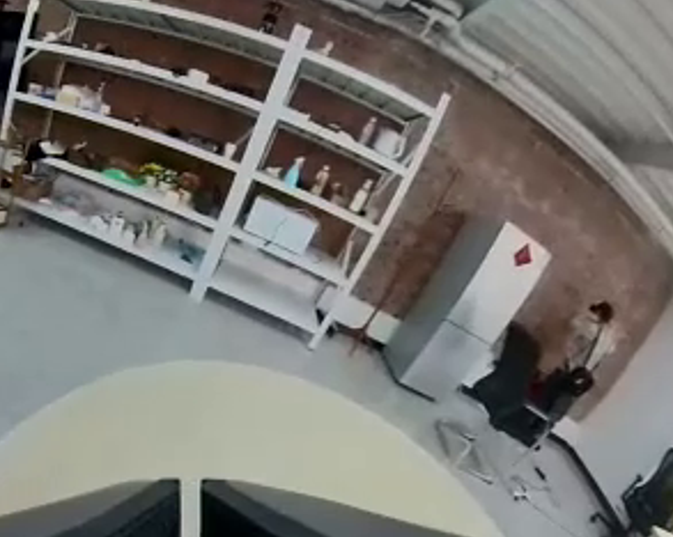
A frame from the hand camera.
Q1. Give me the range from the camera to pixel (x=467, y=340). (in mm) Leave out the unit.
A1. 3159

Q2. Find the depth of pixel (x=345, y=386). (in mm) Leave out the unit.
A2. 2685

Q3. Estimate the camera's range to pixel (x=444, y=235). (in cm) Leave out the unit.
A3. 342.4

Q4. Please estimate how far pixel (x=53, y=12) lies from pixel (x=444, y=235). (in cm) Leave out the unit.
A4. 405.0

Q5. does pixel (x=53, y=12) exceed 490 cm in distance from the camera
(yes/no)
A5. No

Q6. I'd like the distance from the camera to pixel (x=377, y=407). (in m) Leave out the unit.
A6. 2.702

